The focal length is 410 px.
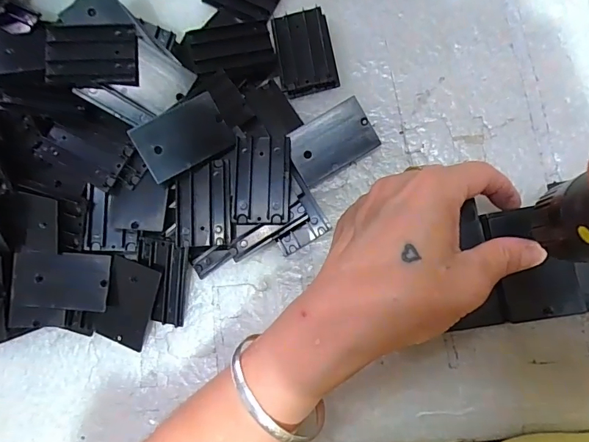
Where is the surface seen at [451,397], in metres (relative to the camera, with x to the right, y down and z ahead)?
(0.091, 0.102, 0.238)

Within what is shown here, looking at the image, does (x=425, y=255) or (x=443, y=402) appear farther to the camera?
(x=443, y=402)

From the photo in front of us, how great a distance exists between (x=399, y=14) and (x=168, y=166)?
0.611ft

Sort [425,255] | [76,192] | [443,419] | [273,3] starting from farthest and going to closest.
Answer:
[273,3] > [76,192] > [443,419] > [425,255]

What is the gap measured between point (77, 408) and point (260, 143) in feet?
0.696

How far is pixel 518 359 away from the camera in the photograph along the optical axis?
23.7 centimetres

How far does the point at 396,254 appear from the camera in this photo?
177 mm

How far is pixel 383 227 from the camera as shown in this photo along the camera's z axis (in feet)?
0.615

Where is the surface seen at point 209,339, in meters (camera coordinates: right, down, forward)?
(-0.055, 0.077, 0.268)

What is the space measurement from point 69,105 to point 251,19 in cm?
13.6

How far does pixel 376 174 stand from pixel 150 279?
0.526ft

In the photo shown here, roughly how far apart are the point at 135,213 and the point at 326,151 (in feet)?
0.420

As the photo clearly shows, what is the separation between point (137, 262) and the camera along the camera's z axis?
26.7cm

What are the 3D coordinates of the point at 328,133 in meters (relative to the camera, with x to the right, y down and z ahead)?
(0.022, -0.056, 0.265)

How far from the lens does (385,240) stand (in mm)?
182

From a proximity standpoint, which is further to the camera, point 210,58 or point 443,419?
point 210,58

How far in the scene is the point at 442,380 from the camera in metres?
0.241

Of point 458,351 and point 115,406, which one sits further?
point 115,406

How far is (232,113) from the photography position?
0.266 meters

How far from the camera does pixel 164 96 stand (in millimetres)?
266

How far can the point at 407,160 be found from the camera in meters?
0.265

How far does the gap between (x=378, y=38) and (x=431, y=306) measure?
19.2cm

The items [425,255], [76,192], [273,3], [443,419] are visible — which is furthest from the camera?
[273,3]
